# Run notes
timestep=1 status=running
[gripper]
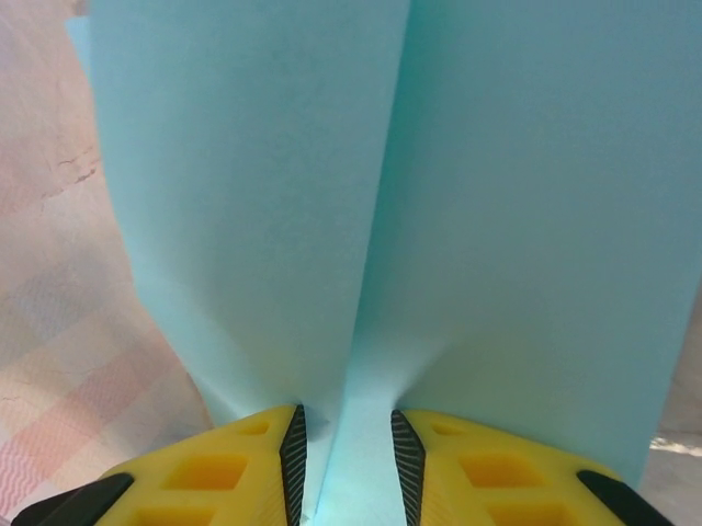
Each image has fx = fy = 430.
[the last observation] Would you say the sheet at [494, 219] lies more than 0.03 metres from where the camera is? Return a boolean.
true

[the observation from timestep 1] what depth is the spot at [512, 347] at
approximately 0.070 metres

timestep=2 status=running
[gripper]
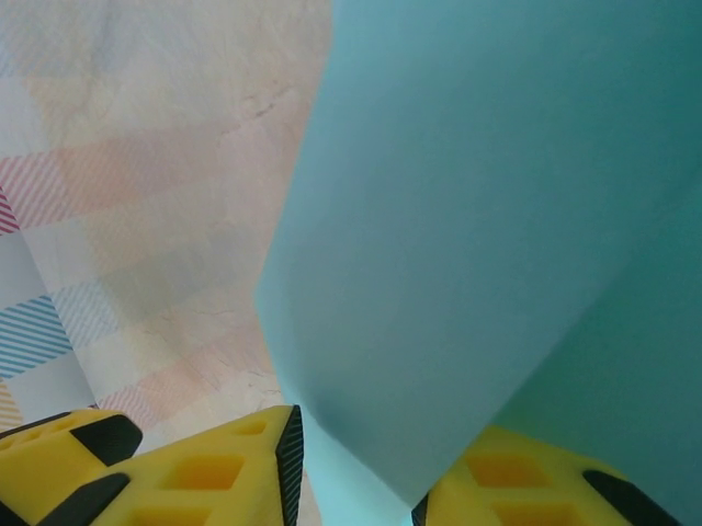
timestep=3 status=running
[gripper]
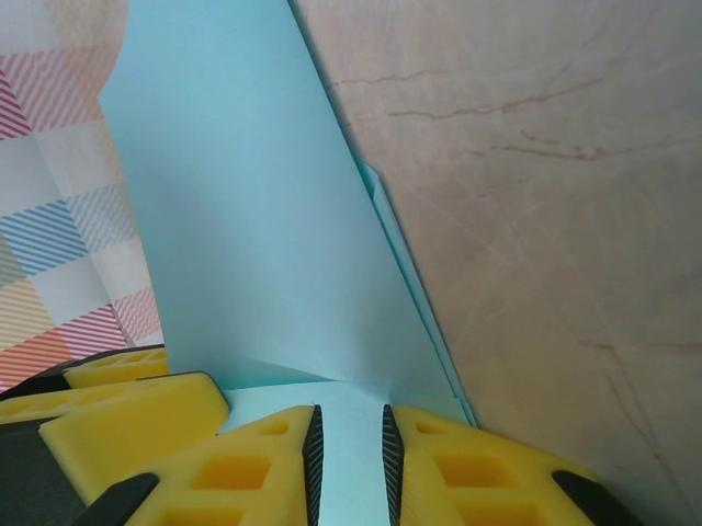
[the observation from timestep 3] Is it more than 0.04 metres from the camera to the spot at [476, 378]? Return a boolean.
true

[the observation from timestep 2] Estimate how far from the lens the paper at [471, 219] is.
approximately 0.068 metres

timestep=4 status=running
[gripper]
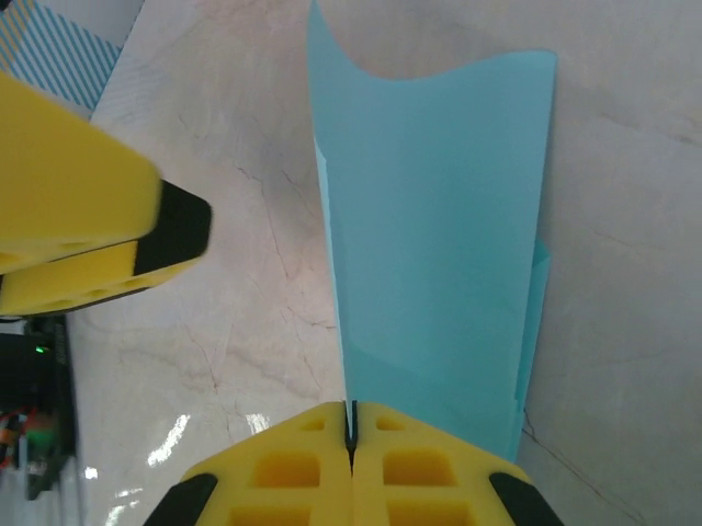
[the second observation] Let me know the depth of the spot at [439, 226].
approximately 0.072 metres

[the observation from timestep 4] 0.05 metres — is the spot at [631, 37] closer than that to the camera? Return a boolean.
false

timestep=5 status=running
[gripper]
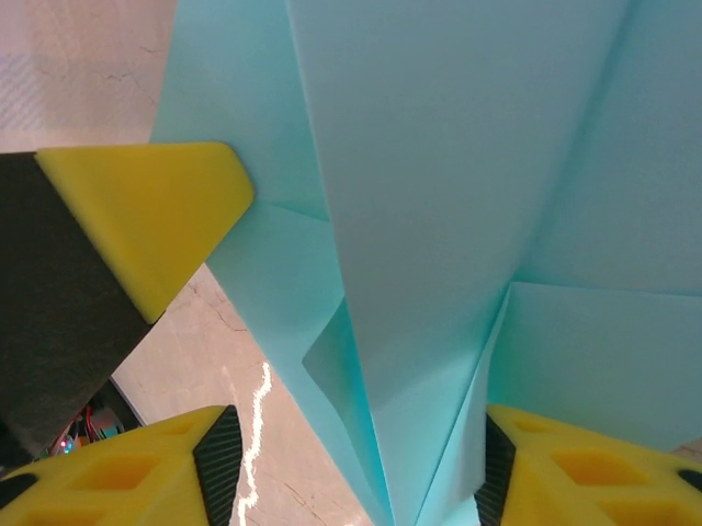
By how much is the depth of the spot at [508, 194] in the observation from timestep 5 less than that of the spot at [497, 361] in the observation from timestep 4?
0.039 metres

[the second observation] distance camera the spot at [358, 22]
approximately 0.076 metres

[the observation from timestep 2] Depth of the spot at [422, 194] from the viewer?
approximately 0.073 metres

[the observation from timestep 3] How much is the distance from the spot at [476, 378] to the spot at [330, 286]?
approximately 0.035 metres

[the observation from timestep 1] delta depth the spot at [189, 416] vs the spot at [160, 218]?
approximately 0.047 metres

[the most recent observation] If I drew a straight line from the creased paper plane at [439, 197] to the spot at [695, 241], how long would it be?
approximately 0.043 metres

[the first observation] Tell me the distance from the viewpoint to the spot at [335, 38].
approximately 0.057 metres

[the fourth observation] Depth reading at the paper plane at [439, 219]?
approximately 0.140 metres

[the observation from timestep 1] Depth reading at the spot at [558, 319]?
approximately 0.065 metres

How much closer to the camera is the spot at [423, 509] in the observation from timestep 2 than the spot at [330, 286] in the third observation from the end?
0.020 metres

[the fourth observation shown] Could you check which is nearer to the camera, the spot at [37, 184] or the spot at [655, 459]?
the spot at [37, 184]

